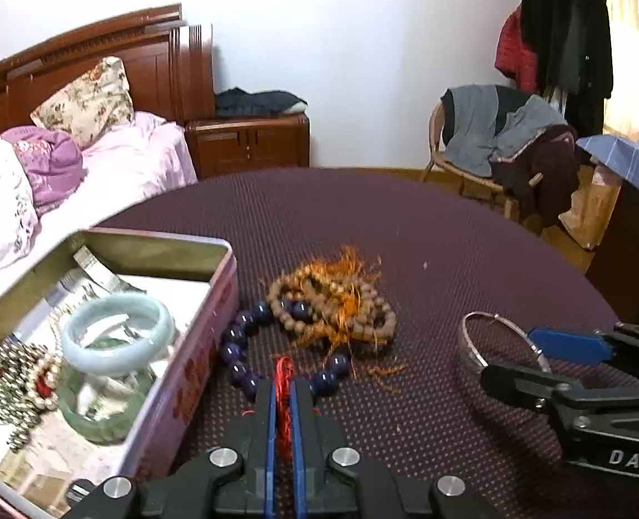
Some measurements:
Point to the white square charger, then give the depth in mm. I don't see any white square charger in this image.
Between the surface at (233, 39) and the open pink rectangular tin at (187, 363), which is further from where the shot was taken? The surface at (233, 39).
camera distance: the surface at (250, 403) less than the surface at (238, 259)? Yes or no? Yes.
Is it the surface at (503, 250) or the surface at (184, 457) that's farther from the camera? The surface at (503, 250).
